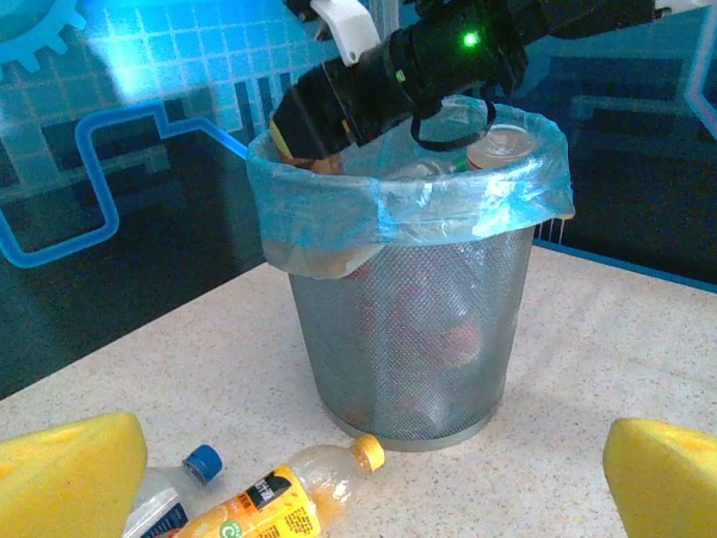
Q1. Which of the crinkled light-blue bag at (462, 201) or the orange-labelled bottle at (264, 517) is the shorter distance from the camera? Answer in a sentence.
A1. The nearer one is the crinkled light-blue bag.

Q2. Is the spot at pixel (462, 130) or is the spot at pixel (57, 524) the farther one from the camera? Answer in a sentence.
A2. The spot at pixel (462, 130) is further away.

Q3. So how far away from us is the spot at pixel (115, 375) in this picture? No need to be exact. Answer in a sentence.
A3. Its depth is about 588 millimeters.

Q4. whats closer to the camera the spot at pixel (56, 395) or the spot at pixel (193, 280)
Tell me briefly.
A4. Closer: the spot at pixel (56, 395)

